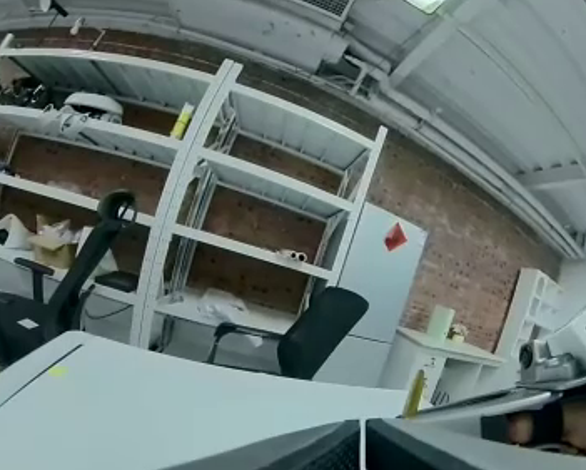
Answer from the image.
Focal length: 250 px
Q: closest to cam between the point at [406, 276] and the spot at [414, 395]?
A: Pretty sure it's the spot at [414, 395].
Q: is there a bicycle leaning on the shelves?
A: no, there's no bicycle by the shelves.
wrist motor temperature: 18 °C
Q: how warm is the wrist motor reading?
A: the wrist motor is reading 18 °c.
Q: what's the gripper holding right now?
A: it doesn't look like the gripper is holding anything.
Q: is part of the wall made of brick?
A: yes, it's brick
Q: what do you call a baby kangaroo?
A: a joey
